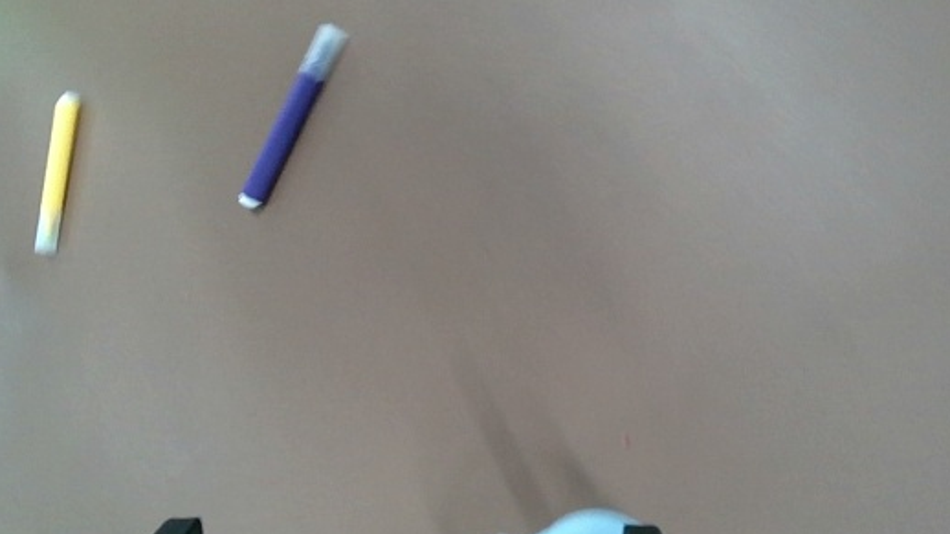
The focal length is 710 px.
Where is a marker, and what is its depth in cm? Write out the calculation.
Location: (329, 39)
Edges: (245, 207), (335, 29)
Apparent size = sqrt((335 - 245)**2 + (207 - 29)**2) = 199 px
Actual size ~ 13.3 cm
Distance from the camera = focal length * actual size / apparent size = 710 * 13.3 / 199 = 47.5 cm
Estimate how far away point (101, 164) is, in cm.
57.4
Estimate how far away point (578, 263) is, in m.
0.374
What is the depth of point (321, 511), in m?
0.432
